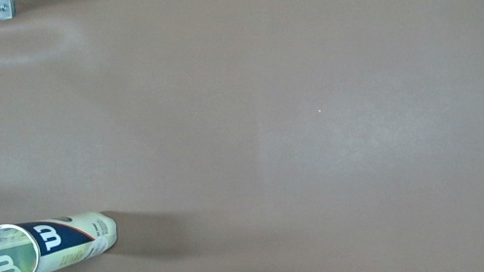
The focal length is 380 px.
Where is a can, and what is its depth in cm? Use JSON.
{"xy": [20, 252], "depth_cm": 48.0}
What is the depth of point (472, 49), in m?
0.64
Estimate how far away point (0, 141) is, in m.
0.66
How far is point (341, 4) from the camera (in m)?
0.64
